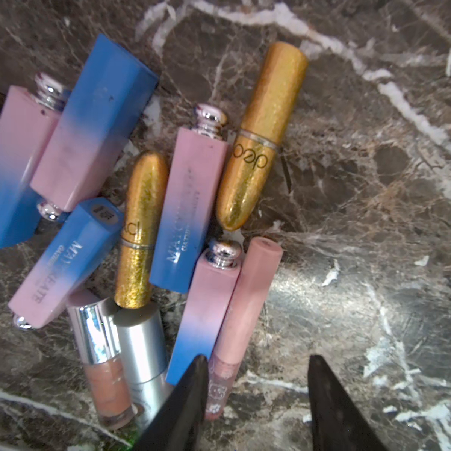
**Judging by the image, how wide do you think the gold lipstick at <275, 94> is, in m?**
0.017 m

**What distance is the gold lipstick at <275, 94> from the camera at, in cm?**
10.0 cm

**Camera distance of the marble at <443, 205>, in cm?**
12.2 cm

